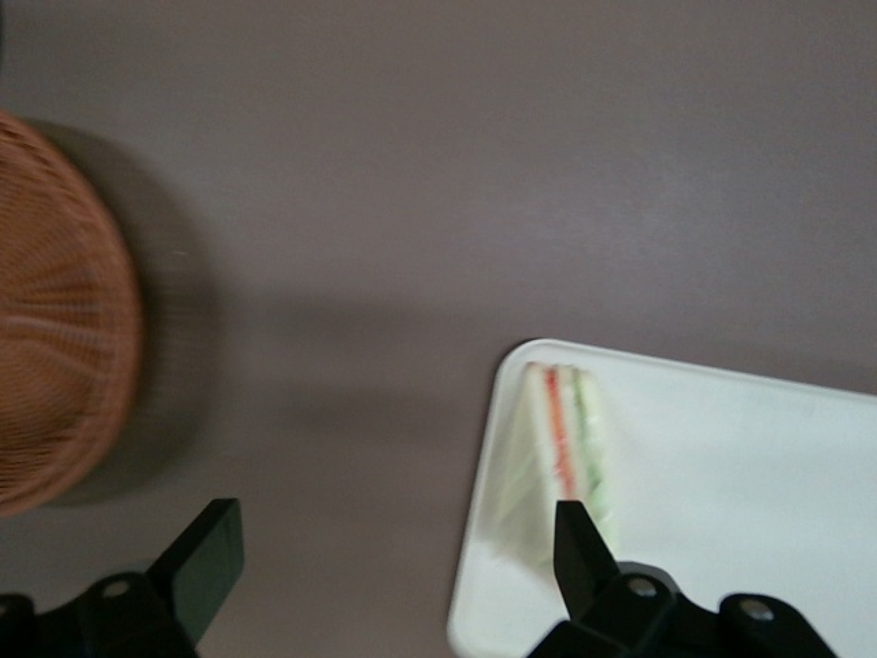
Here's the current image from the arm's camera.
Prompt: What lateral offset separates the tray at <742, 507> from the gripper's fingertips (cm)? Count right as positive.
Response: 24

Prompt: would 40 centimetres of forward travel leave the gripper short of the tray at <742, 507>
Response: No

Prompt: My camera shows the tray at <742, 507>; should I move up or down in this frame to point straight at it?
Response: down

